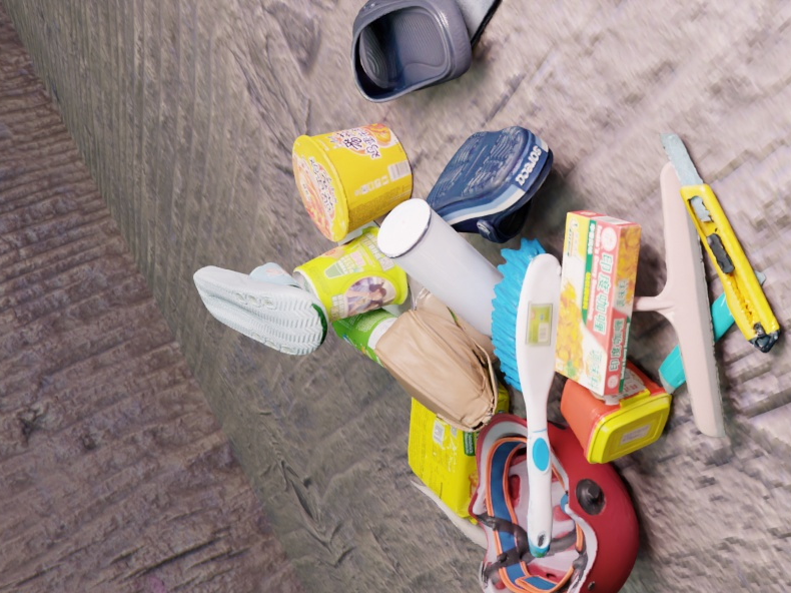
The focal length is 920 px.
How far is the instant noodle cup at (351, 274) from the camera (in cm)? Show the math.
Edge pixels: (294, 275), (378, 229)
Physical span across the line of sight ≈ 12.7 cm
Span in pixels = √((378 - 294)² + (275 - 229)²) = 96 px
Depth = focal length · physical span / span in pixels = 920 · 12.7 / 96 = 121.7 cm
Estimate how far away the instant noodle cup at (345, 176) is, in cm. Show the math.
Edge pixels: (295, 184), (413, 184)
Physical span across the line of sight ≈ 15.1 cm
Span in pixels = 413 - 295 = 118 px
Depth = focal length · physical span / span in pixels = 920 · 15.1 / 118 = 117.7 cm
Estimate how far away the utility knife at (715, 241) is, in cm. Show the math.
Edge pixels: (673, 133), (769, 350)
Physical span across the line of sight ≈ 19.3 cm
Span in pixels = √((769 - 673)² + (350 - 133)²) = 237 px
Depth = focal length · physical span / span in pixels = 920 · 19.3 / 237 = 74.9 cm
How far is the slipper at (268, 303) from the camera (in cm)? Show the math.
Edge pixels: (197, 270), (324, 338)
Physical span across the line of sight ≈ 18.7 cm
Span in pixels = √((324 - 197)² + (338 - 270)²) = 144 px
Depth = focal length · physical span / span in pixels = 920 · 18.7 / 144 = 119.5 cm
